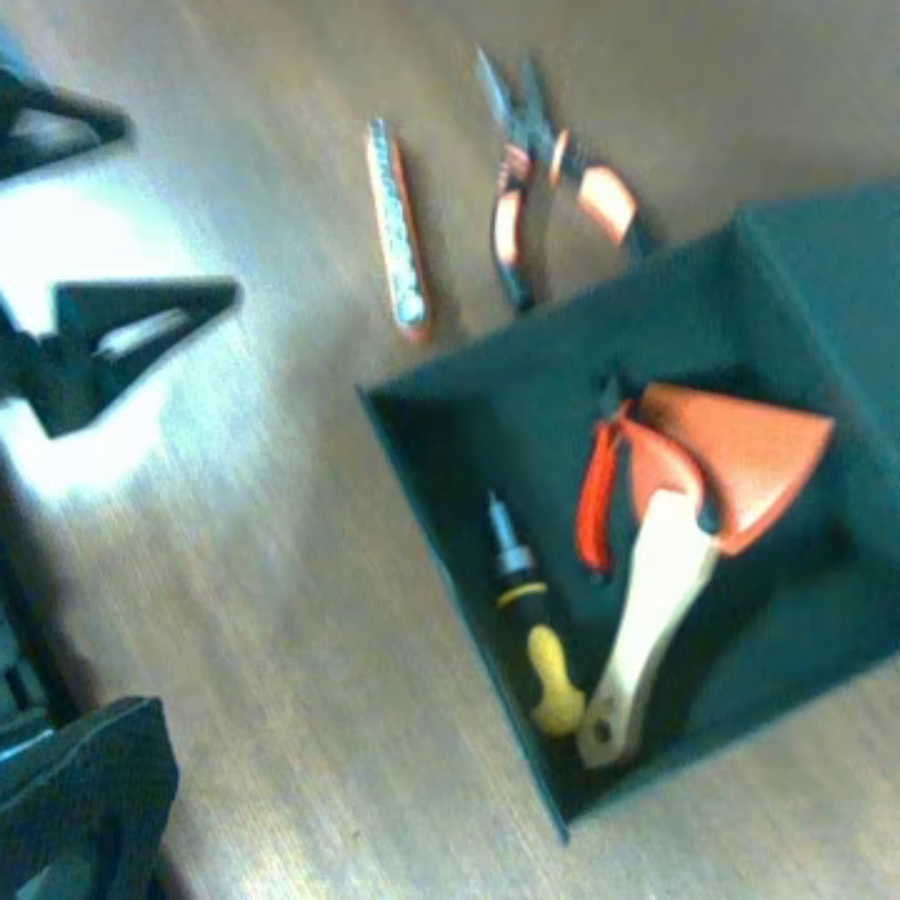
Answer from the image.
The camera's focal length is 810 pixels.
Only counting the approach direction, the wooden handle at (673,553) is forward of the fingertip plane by 25.1 centimeters.
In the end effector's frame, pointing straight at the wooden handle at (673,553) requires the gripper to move down.
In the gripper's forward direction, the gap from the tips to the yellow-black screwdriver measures 24.9 centimeters.
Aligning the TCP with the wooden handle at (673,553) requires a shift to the right.
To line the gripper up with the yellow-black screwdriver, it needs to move 2.0 centimeters to the left.
